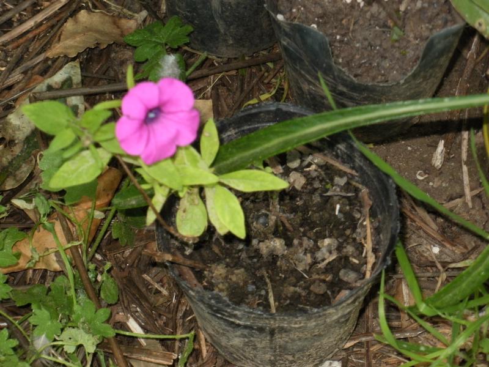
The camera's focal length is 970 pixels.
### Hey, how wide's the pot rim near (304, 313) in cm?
10.8 cm

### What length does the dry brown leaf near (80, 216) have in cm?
9.1 cm

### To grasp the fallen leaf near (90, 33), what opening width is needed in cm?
2.4 cm

